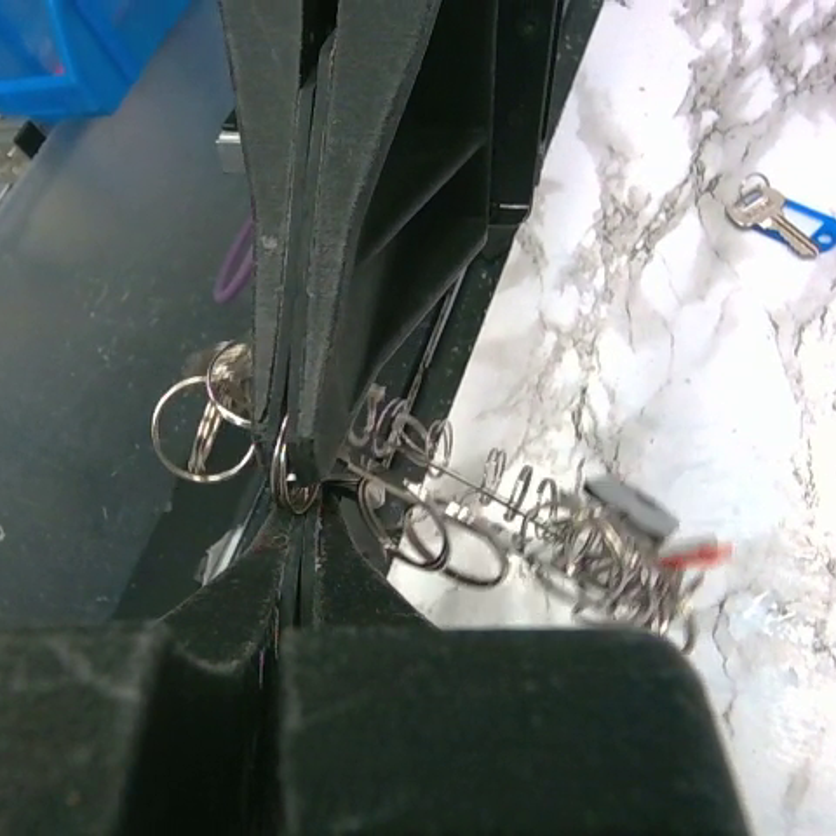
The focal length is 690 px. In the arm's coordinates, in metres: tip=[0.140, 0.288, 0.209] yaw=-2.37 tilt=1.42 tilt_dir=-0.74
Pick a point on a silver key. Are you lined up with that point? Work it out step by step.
Silver key: pixel (758, 208)
Going straight down, the gripper lands at: (488, 673)
Offset right in the picture ≈ 0.172 m
Offset up in the picture ≈ 0.221 m
Picture right, in the arm's axes = (cos(yaw), sin(yaw)) = (cos(-2.37), sin(-2.37)) = (-0.717, -0.697)
Picture up, in the arm's axes = (-sin(yaw), cos(yaw)) = (0.697, -0.717)
Move = offset right × picture right + offset up × picture up = 0.172 × (-0.717, -0.697) + 0.221 × (0.697, -0.717) = (0.031, -0.278) m
New position = tip + move = (0.140, 0.288) + (0.031, -0.278) = (0.171, 0.010) m
Length of the move = √(0.031² + (-0.278)²) = 0.280 m
Lined up (within 0.02 m)? 0.280 ≥ 0.02, so no
